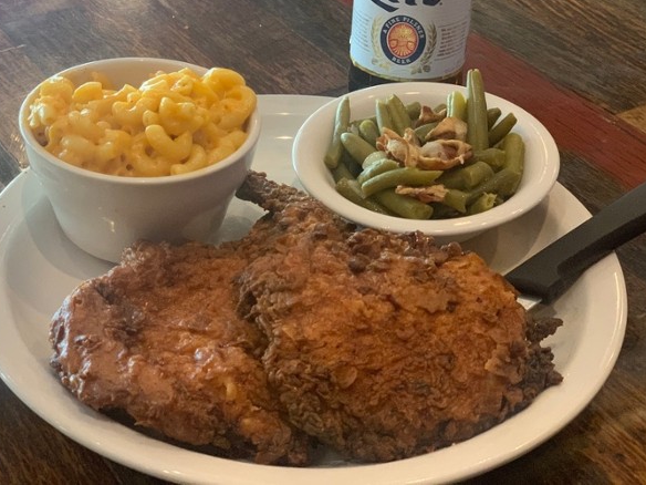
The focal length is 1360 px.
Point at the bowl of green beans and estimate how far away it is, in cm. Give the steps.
Position in the image: (427, 158)
Edges: (292, 152), (558, 163)
Span in pixels = sqrt((558 - 292)^2 + (163 - 152)^2) = 266 px
True span: about 12.3 cm
Depth = focal length * true span / span in pixels = 1360 * 12.3 / 266 = 62.9 cm
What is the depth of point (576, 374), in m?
0.525
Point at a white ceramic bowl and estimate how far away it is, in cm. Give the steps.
Position in the image: (436, 228)
Edges: (292, 151), (555, 175)
Span in pixels = sqrt((555 - 292)^2 + (175 - 151)^2) = 264 px
True span: about 12.2 cm
Depth = focal length * true span / span in pixels = 1360 * 12.2 / 264 = 62.8 cm
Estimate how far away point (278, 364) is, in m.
0.503
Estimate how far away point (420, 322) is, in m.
0.515
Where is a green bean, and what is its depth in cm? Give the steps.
Position in the image: (399, 179)
Edges: (362, 185), (440, 172)
Span in pixels = sqrt((440 - 362)^2 + (185 - 172)^2) = 79 px
True span: about 3.6 cm
Depth = focal length * true span / span in pixels = 1360 * 3.6 / 79 = 62.0 cm
